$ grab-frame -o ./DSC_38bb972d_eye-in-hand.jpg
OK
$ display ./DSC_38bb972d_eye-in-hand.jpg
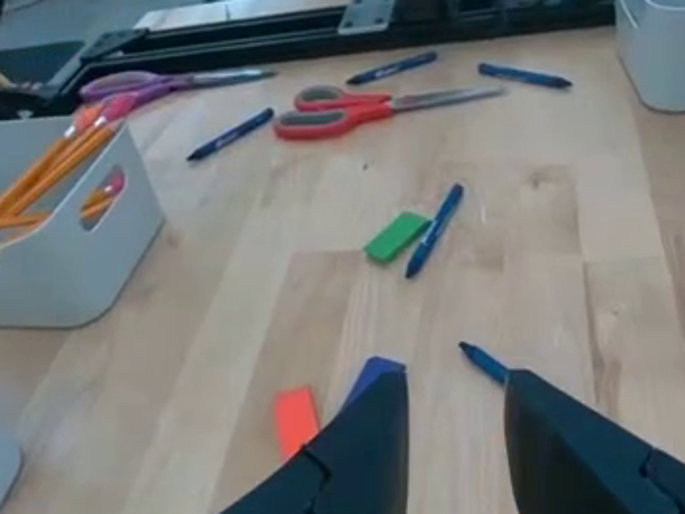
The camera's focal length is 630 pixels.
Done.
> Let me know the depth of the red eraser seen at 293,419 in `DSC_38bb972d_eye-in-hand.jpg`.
32.8 centimeters, roughly.
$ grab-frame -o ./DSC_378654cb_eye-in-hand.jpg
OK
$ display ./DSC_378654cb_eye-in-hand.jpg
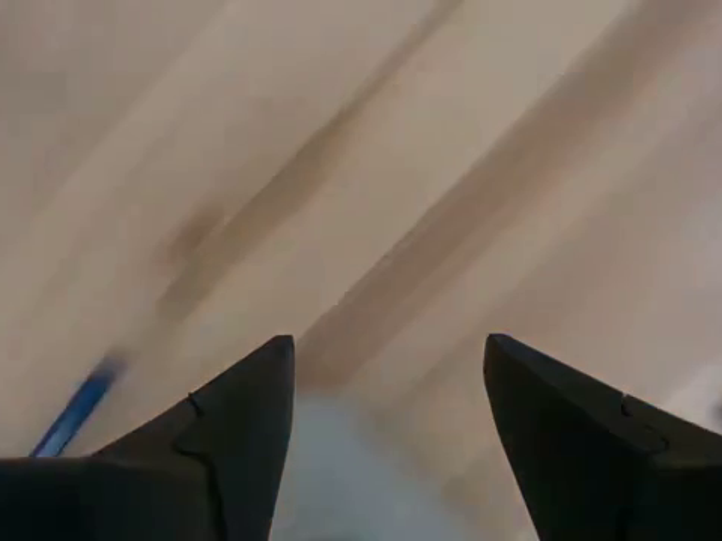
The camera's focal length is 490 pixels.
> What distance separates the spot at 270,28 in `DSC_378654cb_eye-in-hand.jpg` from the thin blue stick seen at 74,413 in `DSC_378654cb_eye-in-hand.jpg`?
I get 14.8 centimeters.
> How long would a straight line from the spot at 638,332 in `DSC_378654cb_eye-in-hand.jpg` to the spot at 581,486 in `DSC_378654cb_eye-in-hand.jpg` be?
Roughly 16.5 centimeters.
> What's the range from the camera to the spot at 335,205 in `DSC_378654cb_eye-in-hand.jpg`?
17.1 centimeters.
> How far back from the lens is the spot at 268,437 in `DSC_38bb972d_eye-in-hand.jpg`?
Roughly 33.0 centimeters from the viewpoint.
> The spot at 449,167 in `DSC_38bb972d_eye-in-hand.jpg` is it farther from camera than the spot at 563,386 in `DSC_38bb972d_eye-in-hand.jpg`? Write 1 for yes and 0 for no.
1
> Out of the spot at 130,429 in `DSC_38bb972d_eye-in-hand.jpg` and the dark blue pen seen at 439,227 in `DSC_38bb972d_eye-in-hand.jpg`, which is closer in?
The spot at 130,429 in `DSC_38bb972d_eye-in-hand.jpg` sits closer.
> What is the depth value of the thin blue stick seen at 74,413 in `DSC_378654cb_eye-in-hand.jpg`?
About 16.8 centimeters.
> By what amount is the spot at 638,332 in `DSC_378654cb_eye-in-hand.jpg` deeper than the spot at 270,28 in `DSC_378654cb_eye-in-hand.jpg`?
Depth difference is 5.8 centimeters.
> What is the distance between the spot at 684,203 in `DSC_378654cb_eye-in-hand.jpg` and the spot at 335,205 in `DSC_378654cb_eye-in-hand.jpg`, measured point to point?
Looks like 14.5 centimeters.
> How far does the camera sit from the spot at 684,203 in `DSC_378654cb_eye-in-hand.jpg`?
The depth is 20.2 centimeters.
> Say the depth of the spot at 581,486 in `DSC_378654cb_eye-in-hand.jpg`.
I'd estimate 7.2 centimeters.
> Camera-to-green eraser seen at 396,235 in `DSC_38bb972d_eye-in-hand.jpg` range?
The camera is 41.5 centimeters from the green eraser seen at 396,235 in `DSC_38bb972d_eye-in-hand.jpg`.
